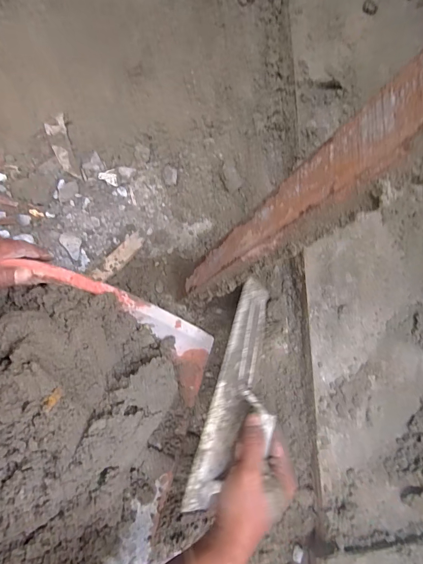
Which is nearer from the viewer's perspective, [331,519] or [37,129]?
[331,519]

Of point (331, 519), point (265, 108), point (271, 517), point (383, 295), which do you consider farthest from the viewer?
point (265, 108)

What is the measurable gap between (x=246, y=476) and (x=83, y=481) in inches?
7.53

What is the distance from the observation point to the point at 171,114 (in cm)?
59.2

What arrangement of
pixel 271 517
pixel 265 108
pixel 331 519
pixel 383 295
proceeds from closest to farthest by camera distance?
pixel 271 517 → pixel 331 519 → pixel 383 295 → pixel 265 108

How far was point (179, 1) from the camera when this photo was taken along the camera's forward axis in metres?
0.638

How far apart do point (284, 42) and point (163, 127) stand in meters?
0.275

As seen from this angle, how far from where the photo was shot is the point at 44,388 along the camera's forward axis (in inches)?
14.58

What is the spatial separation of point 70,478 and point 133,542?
15.0 centimetres

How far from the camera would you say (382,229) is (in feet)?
1.800

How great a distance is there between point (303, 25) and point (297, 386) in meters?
0.633

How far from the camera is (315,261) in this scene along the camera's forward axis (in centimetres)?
51.8

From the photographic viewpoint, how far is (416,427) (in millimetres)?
490

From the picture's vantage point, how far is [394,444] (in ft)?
1.591

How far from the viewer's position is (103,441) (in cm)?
39.5

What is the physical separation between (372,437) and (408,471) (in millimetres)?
58

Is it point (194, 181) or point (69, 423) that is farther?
point (194, 181)

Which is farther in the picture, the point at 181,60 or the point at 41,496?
the point at 181,60

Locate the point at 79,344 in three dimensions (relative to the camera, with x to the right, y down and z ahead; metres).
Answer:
(-0.163, 0.077, 0.420)

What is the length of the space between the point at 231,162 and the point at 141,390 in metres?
0.385

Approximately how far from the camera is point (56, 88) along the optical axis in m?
0.582

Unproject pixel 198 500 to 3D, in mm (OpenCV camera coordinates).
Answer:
(-16, 260, 404)

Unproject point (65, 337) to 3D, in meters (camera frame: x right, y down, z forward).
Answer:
(-0.175, 0.066, 0.409)
